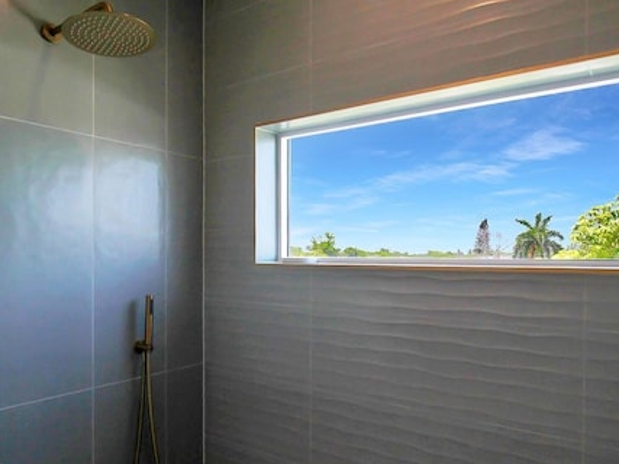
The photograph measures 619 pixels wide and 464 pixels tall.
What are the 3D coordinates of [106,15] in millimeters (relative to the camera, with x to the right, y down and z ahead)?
(-530, -566, 1270)

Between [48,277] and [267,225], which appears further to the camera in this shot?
[267,225]

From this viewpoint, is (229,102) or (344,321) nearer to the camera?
(344,321)

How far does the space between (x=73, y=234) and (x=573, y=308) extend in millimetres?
1582

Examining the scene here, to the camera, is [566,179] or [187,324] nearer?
[566,179]

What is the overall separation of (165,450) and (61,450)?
45 centimetres

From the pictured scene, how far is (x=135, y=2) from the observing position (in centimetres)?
186

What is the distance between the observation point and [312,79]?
178 centimetres

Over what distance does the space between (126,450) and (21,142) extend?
115cm

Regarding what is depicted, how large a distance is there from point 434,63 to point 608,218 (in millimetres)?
697

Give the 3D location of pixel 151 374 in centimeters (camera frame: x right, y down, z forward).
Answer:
(-63, 57, 186)

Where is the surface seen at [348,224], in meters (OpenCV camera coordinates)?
(0.16, -0.03, 1.89)

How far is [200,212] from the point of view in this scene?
209 cm

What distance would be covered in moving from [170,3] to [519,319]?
1802 millimetres

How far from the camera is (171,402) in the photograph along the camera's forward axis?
1940 millimetres

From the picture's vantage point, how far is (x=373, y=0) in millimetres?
1633

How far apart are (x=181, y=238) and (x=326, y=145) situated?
0.73 meters

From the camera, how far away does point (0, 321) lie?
1.44 metres

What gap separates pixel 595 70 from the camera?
1313 millimetres

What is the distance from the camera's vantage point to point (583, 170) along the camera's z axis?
4.54 feet

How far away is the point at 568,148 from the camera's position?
1416 millimetres
